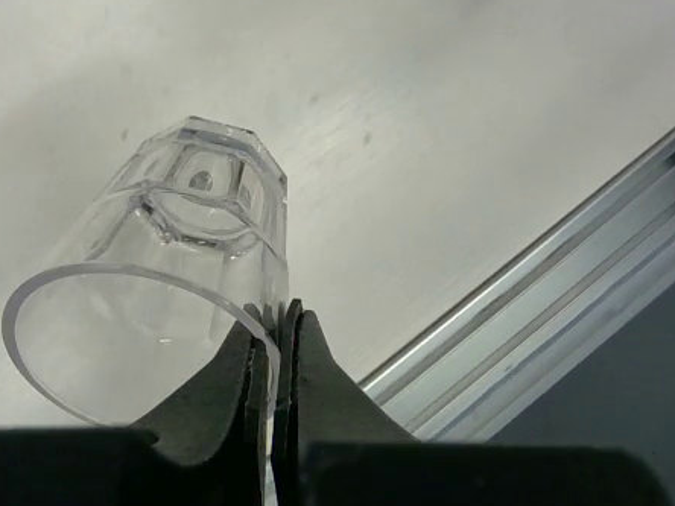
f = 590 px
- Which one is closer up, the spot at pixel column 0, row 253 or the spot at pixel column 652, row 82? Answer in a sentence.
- Comparing how far the spot at pixel column 0, row 253 and the spot at pixel column 652, row 82 are from the camera, the nearer is the spot at pixel column 0, row 253.
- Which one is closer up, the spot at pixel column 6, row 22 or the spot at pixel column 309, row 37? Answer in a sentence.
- Comparing how far the spot at pixel column 6, row 22 and the spot at pixel column 309, row 37 are from the camera, the nearer is the spot at pixel column 6, row 22.
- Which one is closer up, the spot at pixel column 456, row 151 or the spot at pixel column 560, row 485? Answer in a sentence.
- Comparing how far the spot at pixel column 456, row 151 and the spot at pixel column 560, row 485 are from the camera, the nearer is the spot at pixel column 560, row 485.
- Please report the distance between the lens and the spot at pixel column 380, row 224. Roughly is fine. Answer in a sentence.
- The spot at pixel column 380, row 224 is at a depth of 33 cm.
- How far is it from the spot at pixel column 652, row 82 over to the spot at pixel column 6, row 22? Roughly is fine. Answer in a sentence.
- The spot at pixel column 6, row 22 lies at a distance from the spot at pixel column 652, row 82 of about 36 cm.
